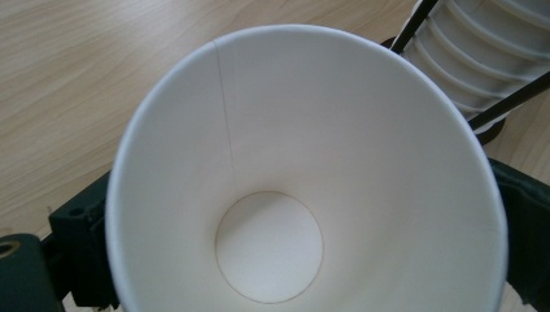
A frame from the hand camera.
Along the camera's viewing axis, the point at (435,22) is 14.7 centimetres out.
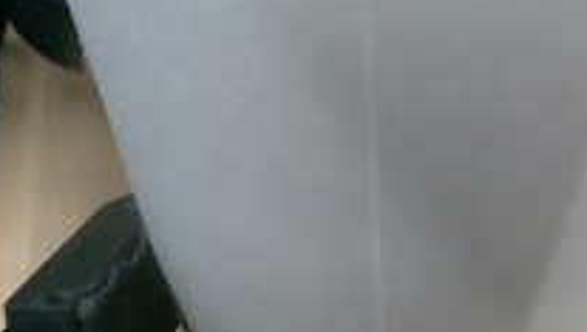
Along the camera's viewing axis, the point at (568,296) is 5.8 centimetres out.
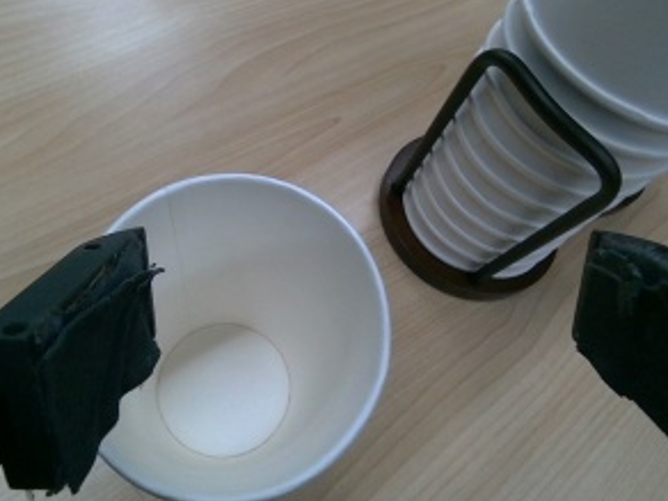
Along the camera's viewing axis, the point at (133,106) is 28.0 centimetres out.
